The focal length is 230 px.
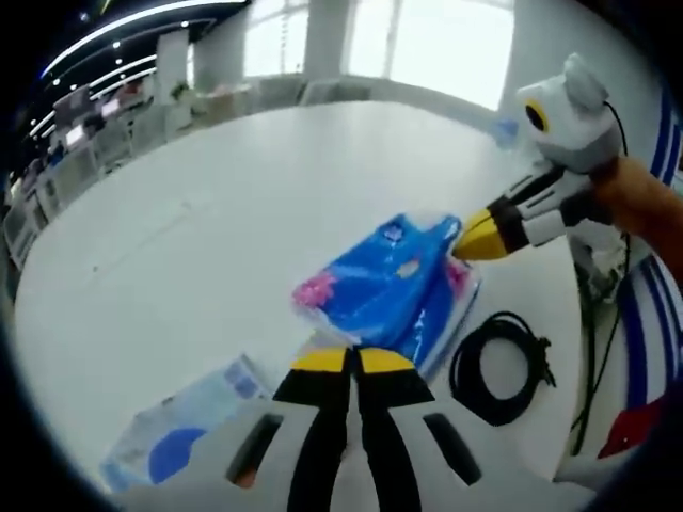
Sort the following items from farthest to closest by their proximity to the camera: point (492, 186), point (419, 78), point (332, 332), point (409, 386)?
1. point (419, 78)
2. point (492, 186)
3. point (332, 332)
4. point (409, 386)

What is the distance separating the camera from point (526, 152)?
3.331 ft

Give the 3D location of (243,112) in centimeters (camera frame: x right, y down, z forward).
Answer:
(-128.7, -166.6, 214.1)

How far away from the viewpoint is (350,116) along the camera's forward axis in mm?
800

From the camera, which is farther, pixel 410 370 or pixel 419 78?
pixel 419 78

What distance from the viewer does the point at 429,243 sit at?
0.570 feet

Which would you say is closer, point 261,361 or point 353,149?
point 261,361

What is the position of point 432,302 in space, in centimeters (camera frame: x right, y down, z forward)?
(5.6, 3.5, 14.4)

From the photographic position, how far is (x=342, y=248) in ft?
0.823

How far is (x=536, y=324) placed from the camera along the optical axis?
190 mm

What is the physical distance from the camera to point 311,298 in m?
0.136

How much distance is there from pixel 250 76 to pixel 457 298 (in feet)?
14.033

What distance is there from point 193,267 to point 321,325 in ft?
0.579

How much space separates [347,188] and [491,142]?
3.544 feet

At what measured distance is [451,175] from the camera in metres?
0.452

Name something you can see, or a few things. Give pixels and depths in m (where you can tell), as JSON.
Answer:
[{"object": "wide white bench", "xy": [213, 225], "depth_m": 0.258}, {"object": "blue plastic pack", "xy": [390, 288], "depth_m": 0.153}, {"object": "coiled black cable", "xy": [501, 354]}]

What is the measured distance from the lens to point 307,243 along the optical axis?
251 millimetres

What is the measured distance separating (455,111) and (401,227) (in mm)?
2038
